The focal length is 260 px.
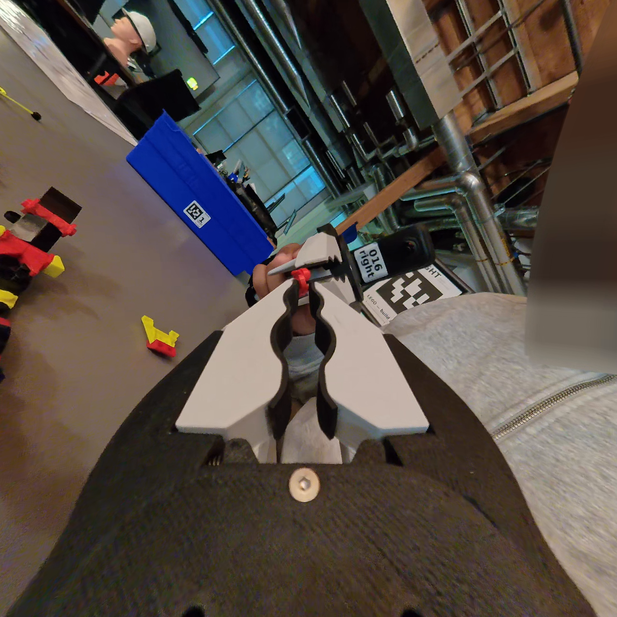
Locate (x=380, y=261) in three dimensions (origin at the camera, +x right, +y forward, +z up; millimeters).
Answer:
(80, 287, 52)

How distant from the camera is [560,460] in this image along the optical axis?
17.8cm

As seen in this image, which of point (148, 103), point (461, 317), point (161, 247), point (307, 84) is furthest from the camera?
point (307, 84)

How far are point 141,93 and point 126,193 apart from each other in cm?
224.9

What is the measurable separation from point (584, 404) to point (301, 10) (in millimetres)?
5565

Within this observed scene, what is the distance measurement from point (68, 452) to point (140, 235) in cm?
25.3

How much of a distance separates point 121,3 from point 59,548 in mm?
7315

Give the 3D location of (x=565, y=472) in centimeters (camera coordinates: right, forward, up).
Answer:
(16.9, 17.0, -10.8)

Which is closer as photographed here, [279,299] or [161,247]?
[279,299]

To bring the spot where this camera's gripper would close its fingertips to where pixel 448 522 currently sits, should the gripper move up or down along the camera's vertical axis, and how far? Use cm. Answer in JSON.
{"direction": "down", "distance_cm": 5.2}

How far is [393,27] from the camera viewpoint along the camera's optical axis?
2084mm

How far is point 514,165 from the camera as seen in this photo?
9.146 ft

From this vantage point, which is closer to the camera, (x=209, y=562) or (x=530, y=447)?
(x=209, y=562)

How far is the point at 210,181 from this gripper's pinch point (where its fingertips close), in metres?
0.412

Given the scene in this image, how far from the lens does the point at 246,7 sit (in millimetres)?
4010

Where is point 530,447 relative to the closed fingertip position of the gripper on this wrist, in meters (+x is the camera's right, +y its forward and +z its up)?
(0.165, 0.040, -0.118)

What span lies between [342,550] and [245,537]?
0.016 meters

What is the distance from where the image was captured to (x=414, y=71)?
219.7 cm

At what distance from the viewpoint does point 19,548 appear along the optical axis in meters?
0.078

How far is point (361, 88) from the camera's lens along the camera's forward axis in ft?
12.277

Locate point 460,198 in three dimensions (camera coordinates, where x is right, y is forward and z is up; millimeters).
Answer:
(1541, 2628, 1117)

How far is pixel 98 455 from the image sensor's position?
0.368 ft

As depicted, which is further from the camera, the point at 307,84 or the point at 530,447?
the point at 307,84

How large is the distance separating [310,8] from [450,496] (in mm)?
5436

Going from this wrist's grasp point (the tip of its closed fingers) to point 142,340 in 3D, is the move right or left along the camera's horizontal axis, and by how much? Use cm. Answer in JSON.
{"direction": "left", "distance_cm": 11.7}

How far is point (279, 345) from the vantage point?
3.76 inches

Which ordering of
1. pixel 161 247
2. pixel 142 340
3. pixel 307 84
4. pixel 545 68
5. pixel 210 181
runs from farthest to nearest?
1. pixel 307 84
2. pixel 545 68
3. pixel 210 181
4. pixel 161 247
5. pixel 142 340
